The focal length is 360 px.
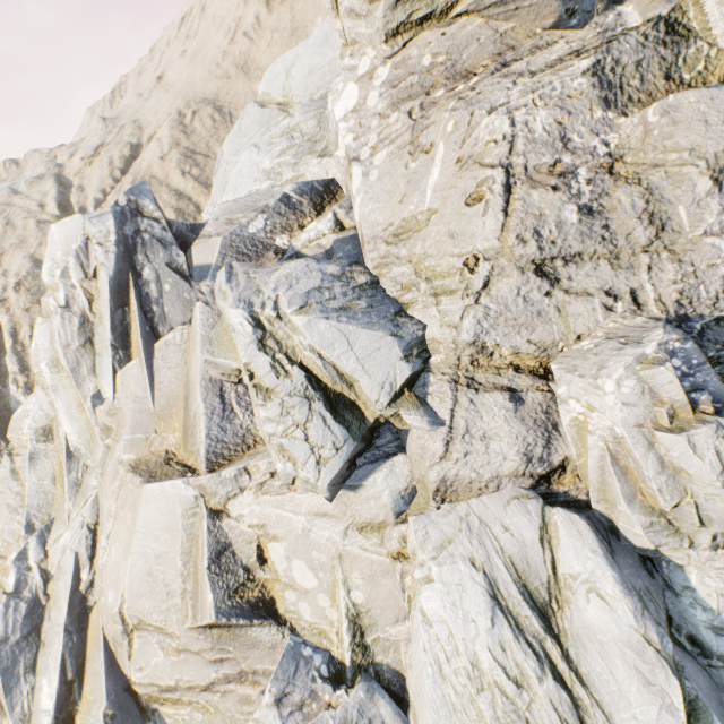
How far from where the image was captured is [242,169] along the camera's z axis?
16172 millimetres

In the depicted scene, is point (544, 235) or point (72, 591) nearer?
point (544, 235)

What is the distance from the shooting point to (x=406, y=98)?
31.3 ft

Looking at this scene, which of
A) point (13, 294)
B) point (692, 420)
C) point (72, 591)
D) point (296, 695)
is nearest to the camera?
point (692, 420)

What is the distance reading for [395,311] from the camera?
877 centimetres

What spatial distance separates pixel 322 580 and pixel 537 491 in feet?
18.7

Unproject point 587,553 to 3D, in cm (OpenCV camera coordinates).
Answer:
(432, 367, 693)

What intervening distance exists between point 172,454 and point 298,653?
6404 millimetres

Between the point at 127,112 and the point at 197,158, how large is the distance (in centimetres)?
2157

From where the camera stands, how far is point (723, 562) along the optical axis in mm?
6535

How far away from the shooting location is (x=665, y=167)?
716 cm

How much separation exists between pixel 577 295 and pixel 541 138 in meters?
3.48

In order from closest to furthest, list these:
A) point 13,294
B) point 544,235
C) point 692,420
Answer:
point 692,420, point 544,235, point 13,294

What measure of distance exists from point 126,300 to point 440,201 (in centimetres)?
1002

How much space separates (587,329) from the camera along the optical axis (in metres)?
7.52

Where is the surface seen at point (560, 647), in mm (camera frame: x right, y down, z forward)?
(3708, 5335, 6762)

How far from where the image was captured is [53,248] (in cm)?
1359

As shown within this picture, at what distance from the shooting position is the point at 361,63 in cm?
1033

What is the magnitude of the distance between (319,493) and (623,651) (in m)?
6.56

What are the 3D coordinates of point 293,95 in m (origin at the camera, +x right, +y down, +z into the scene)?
(-3.18, -12.37, 16.81)

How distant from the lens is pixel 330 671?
8.91 meters

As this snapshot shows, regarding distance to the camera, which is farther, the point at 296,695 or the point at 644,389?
the point at 296,695
